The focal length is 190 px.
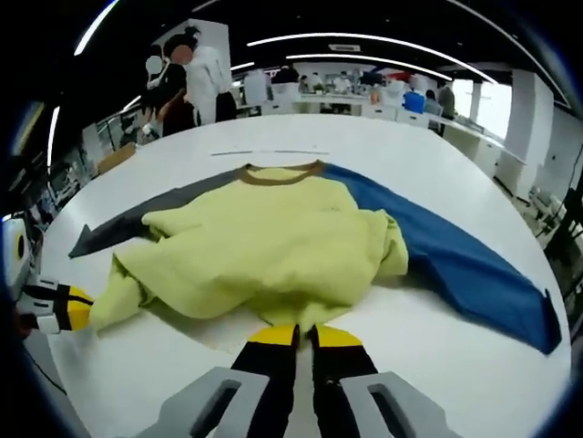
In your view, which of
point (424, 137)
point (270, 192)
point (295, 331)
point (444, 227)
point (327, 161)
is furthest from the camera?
point (424, 137)

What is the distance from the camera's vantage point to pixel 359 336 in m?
0.112

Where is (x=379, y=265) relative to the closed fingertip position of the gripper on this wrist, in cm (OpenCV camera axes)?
(5.0, -3.1, 1.5)

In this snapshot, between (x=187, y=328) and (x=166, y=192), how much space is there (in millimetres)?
284

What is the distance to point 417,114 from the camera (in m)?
1.570

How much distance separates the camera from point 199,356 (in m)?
0.101

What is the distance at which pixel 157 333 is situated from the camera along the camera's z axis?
10.9 cm

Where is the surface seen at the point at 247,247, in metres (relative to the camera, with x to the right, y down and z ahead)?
(-0.036, 0.009, 0.127)

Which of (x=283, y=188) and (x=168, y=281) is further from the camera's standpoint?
(x=283, y=188)

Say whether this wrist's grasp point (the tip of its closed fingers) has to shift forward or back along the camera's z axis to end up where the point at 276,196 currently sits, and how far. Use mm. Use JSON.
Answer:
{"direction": "forward", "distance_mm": 106}

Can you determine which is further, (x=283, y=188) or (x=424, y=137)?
(x=424, y=137)

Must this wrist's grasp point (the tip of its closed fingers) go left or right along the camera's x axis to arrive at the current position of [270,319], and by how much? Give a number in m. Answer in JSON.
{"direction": "left", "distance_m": 0.032}

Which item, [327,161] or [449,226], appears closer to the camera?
[449,226]

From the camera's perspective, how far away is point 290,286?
0.121 metres

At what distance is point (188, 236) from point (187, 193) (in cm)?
17.3

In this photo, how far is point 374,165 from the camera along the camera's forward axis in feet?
1.031

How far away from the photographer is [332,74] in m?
4.055

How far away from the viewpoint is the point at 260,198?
23.5 centimetres

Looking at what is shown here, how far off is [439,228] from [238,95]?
8.692ft

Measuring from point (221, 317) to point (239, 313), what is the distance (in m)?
0.014

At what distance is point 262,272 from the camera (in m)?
0.120

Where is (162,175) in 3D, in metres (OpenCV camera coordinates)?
(-0.336, -0.143, 0.366)

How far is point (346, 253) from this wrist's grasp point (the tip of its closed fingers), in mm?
47

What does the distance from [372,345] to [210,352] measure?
0.358ft

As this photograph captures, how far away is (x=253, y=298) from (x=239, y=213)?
0.366 ft

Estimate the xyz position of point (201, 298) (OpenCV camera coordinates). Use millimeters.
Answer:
(-63, 41, 107)

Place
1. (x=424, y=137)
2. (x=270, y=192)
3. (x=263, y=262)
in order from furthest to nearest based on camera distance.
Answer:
(x=424, y=137) > (x=270, y=192) > (x=263, y=262)
